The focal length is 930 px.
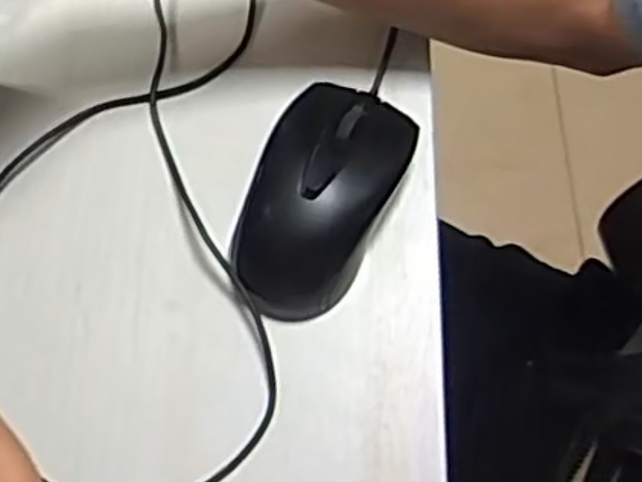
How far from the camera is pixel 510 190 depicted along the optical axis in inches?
45.15

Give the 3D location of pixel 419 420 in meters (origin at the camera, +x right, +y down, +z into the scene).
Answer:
(0.041, 0.075, 0.390)

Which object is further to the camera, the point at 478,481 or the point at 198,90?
the point at 478,481

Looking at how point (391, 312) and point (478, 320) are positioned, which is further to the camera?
point (478, 320)

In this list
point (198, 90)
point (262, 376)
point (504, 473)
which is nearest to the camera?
point (262, 376)

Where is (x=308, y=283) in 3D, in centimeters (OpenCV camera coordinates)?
(-0.5, 1.8, 39.3)

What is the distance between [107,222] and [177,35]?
0.330 feet

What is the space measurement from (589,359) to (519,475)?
9.1 cm

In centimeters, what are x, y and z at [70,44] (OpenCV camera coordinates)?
(-12.0, -9.4, 43.9)

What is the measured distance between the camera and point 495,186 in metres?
1.139

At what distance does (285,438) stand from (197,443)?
0.036m

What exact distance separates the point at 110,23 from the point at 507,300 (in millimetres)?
325

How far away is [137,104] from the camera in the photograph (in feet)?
1.409

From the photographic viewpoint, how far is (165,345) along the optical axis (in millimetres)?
395

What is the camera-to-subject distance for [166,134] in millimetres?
424

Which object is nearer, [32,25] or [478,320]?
[32,25]

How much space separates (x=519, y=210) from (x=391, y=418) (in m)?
0.807

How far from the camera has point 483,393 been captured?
56.5cm

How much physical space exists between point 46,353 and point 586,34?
269 millimetres

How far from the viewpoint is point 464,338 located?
0.596 meters

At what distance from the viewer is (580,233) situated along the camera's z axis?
3.845 feet

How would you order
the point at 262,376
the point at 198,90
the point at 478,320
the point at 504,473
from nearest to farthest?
the point at 262,376, the point at 198,90, the point at 504,473, the point at 478,320

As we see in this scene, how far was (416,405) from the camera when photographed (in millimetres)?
392
